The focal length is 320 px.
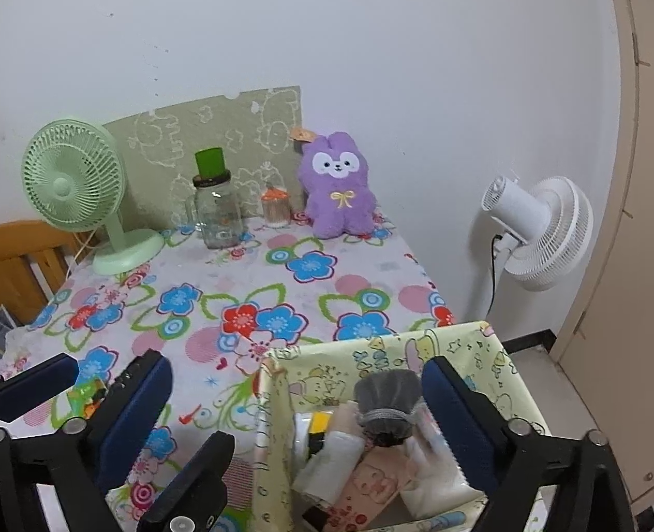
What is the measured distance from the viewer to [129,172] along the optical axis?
0.611m

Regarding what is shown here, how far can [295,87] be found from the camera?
58.5 centimetres

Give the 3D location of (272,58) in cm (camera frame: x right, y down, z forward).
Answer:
(-10.0, -42.4, 54.5)

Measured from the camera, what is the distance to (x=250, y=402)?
30.8 cm

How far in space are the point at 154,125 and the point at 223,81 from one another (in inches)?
7.10

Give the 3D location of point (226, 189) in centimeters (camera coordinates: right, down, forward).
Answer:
(-18.1, -14.1, 55.0)

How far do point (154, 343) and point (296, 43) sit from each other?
23.94 inches

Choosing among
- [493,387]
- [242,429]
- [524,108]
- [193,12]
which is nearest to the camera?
[493,387]

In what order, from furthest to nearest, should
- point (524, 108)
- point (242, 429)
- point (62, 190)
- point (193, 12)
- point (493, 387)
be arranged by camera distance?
point (524, 108), point (193, 12), point (62, 190), point (242, 429), point (493, 387)

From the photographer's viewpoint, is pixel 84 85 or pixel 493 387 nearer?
pixel 493 387

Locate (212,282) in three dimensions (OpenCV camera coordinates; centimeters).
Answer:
(-18.6, 2.7, 49.7)

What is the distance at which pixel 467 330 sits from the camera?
0.254 m

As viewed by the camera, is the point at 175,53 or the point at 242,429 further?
the point at 175,53

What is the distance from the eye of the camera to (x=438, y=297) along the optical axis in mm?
446

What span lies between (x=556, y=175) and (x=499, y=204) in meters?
0.400

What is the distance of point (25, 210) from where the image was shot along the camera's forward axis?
570 mm

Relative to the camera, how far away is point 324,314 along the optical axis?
0.426 meters

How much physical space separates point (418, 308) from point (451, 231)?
1.552 ft

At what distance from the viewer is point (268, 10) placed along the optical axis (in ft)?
1.592

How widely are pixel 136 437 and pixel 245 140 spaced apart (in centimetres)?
65.2

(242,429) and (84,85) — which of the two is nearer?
(242,429)

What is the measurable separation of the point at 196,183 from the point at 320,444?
0.474 metres

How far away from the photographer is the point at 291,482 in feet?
0.663
